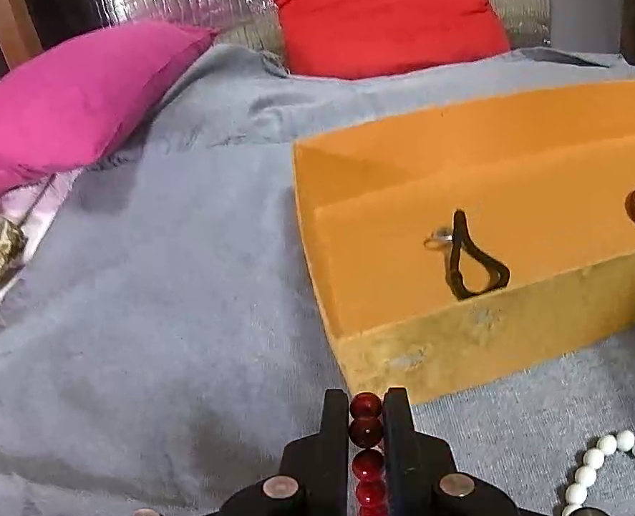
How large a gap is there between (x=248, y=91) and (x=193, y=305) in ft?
1.158

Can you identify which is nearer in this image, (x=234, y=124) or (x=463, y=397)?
(x=463, y=397)

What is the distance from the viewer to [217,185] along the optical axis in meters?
0.442

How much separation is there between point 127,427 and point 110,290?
0.150 m

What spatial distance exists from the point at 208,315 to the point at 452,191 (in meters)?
0.206

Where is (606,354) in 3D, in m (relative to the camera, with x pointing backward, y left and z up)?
(-0.188, -0.149, -0.049)

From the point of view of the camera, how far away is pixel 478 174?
1.118 ft

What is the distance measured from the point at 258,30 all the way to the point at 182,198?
0.619 m

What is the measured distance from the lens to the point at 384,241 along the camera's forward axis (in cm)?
30.4

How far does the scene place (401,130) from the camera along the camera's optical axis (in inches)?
12.75

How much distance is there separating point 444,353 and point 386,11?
27.57 inches

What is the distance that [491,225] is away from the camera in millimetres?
285

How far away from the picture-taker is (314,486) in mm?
81

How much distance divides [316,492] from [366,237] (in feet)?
0.802

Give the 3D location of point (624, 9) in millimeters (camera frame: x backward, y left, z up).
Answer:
(-771, -743, 649)

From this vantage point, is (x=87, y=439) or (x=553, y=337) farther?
(x=87, y=439)

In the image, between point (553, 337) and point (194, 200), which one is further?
point (194, 200)

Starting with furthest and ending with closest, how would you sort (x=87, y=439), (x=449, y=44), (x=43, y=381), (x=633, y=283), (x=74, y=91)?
(x=449, y=44) → (x=74, y=91) → (x=43, y=381) → (x=87, y=439) → (x=633, y=283)

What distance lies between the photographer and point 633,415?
160mm

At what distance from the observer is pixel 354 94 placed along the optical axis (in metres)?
0.537

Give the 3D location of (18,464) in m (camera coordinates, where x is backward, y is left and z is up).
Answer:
(-0.228, 0.212, -0.136)

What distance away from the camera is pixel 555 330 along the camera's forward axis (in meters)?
0.182

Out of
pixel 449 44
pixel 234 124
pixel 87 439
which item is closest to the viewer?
pixel 87 439
